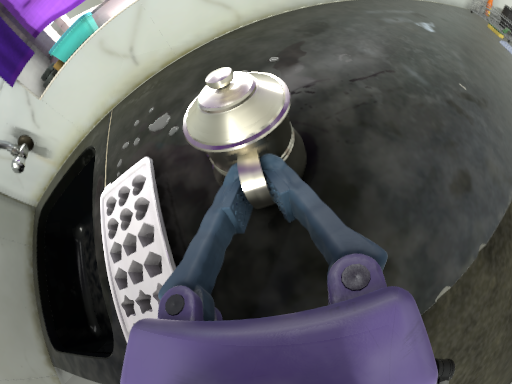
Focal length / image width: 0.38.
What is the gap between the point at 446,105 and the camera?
0.170 m

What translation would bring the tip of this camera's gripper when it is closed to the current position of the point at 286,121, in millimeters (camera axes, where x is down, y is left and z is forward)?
(-37, -19, -7)

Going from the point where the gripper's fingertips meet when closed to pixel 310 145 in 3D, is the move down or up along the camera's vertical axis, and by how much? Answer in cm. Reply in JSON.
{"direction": "up", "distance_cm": 3.9}

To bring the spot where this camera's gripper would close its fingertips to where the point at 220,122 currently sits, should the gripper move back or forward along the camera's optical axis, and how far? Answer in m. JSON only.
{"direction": "back", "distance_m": 0.026}

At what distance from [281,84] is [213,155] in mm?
69

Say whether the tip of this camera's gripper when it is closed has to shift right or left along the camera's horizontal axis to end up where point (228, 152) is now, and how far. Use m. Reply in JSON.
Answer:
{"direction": "left", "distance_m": 0.019}

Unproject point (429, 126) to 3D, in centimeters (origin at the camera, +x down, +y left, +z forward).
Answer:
(-8.4, -22.1, 17.1)

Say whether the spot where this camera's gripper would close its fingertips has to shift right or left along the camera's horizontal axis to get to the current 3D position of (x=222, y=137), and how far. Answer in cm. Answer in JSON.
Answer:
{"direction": "left", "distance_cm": 2.1}

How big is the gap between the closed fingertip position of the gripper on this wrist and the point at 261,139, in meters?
0.029

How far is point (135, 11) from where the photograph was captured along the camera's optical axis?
8.56 inches

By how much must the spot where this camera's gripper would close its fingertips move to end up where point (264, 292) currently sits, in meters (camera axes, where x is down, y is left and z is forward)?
(0.105, -0.006, 0.030)

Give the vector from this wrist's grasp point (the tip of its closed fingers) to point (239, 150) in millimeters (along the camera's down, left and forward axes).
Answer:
(-14, 12, -17)

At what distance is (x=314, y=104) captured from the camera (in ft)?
0.724

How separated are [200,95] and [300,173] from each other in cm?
10.4

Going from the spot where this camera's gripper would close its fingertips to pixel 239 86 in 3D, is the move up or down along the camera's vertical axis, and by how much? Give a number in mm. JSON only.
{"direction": "up", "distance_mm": 54}

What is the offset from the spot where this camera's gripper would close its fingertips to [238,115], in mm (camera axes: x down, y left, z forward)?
(-33, 12, -28)

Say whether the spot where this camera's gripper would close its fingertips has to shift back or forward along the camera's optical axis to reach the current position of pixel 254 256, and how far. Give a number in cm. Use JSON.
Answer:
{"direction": "forward", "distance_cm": 4.4}

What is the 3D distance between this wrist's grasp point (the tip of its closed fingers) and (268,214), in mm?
65

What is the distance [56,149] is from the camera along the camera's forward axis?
0.350 m
